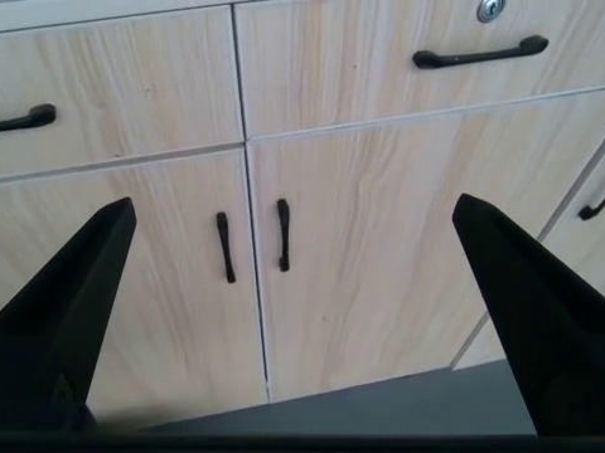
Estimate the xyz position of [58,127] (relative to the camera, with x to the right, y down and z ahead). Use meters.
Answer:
(-0.224, -0.091, 0.359)

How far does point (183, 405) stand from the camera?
0.895 meters

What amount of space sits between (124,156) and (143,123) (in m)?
0.047

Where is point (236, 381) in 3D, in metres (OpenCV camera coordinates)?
(-0.139, 0.327, 0.853)

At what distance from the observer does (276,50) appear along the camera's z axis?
36.9cm

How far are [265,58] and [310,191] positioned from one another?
0.625 ft

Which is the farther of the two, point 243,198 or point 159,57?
point 243,198

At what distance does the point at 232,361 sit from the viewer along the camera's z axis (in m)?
0.788

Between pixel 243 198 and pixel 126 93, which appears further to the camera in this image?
pixel 243 198

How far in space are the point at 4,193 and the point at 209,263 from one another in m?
0.272

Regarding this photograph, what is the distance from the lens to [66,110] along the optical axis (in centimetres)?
34.9

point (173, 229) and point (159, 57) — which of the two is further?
point (173, 229)

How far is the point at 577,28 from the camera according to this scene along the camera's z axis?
42.7cm

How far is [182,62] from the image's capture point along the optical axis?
1.137ft

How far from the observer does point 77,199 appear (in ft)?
1.429

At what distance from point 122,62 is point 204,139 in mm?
111

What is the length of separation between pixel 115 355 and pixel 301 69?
1.945 feet

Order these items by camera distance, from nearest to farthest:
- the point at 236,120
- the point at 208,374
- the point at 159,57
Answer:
the point at 159,57 → the point at 236,120 → the point at 208,374

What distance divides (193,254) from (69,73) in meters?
0.295

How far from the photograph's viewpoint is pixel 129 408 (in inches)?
34.41

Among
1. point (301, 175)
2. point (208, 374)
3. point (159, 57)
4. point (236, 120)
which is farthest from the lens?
point (208, 374)

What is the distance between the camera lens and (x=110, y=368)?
74.1cm

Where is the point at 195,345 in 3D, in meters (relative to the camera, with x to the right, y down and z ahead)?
(-0.192, 0.215, 0.728)
